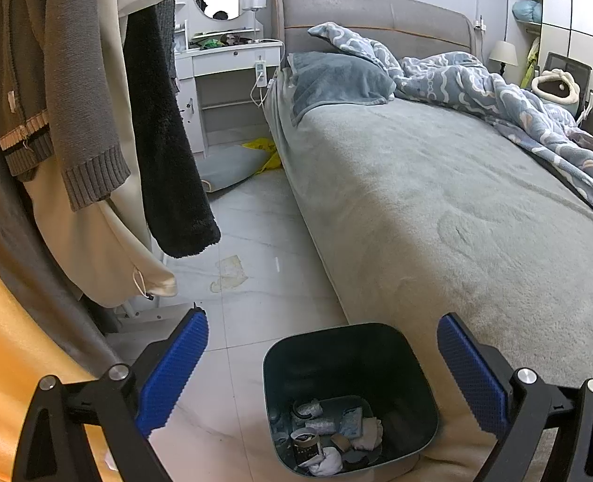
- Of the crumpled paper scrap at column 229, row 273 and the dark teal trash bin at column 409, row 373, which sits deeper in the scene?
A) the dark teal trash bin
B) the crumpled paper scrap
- B
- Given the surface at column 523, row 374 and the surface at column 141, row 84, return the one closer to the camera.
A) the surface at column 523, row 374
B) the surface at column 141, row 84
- A
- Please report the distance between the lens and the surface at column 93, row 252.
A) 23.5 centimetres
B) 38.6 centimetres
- B
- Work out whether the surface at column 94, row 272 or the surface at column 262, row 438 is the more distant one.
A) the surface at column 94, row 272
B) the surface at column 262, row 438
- B
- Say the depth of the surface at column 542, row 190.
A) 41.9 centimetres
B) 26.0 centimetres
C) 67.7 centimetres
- A
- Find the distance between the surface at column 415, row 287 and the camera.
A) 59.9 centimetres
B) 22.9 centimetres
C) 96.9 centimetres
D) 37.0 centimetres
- D
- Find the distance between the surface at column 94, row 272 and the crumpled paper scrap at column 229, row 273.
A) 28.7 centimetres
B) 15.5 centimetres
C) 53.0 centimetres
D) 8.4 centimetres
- C
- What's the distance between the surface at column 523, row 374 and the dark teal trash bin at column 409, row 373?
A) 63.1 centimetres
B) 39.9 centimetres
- B
